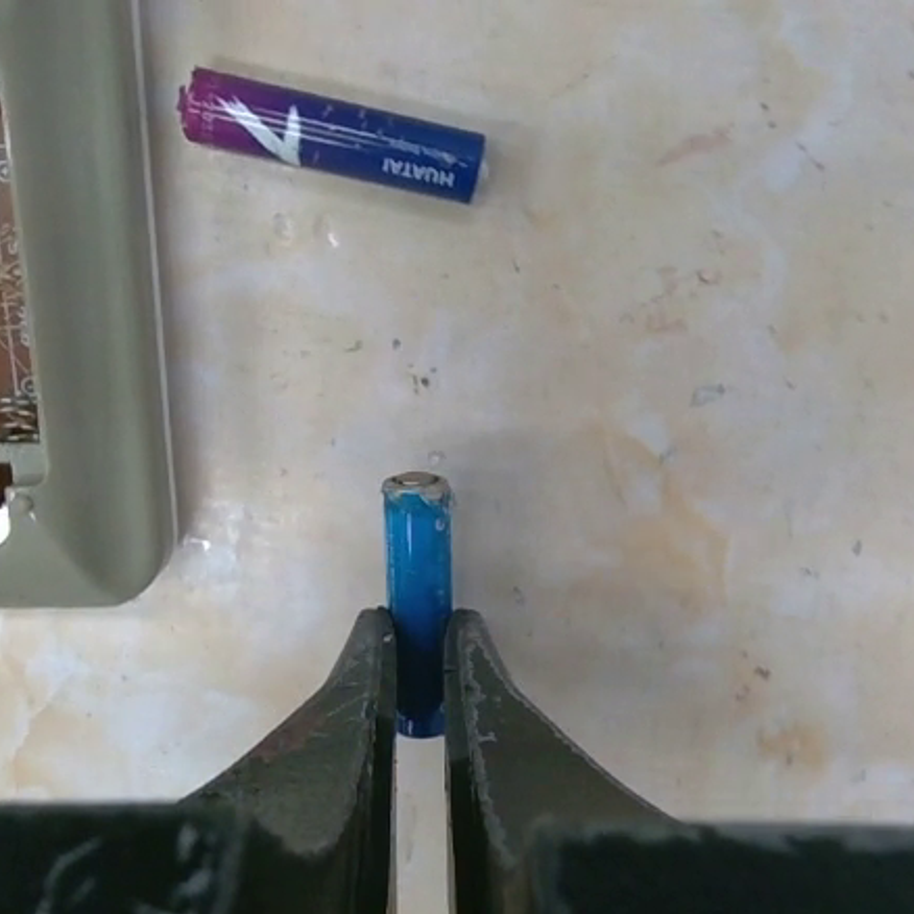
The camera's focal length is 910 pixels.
what is distance of the blue battery near <418, 491> to the camera
A rough figure will do.
Around 5 inches
Find the real distance, not the image one, between the purple battery near <247, 115> and the blue battery near <418, 491>. A rough figure will do.
Around 2 inches
distance from camera to the purple battery near <247, 115>? A rough figure will do.
Around 5 inches
